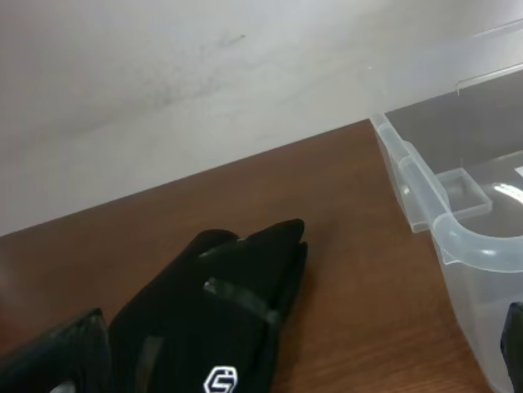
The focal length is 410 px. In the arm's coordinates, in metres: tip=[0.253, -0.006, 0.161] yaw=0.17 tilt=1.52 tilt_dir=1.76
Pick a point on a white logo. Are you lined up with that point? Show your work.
White logo: pixel (220, 383)
Spot straight below the gripper: below the image
Gap right in the image ≈ -0.093 m
Gap up in the image ≈ 0.087 m
Image right, in the arm's axes = (cos(yaw), sin(yaw)) = (cos(0.17), sin(0.17)) = (0.986, 0.169)
Image up, in the arm's axes = (-sin(yaw), cos(yaw)) = (-0.169, 0.986)
Move = gap right * image right + gap up * image up = -0.093 * (0.986, 0.169) + 0.087 * (-0.169, 0.986) = (-0.106, 0.070) m
New position = tip + move = (0.253, -0.006) + (-0.106, 0.070) = (0.147, 0.064) m
Length of the move = sqrt((-0.106)^2 + 0.070^2) = 0.127 m
Lined up (within 0.02 m)? 0.127 >= 0.02, so no
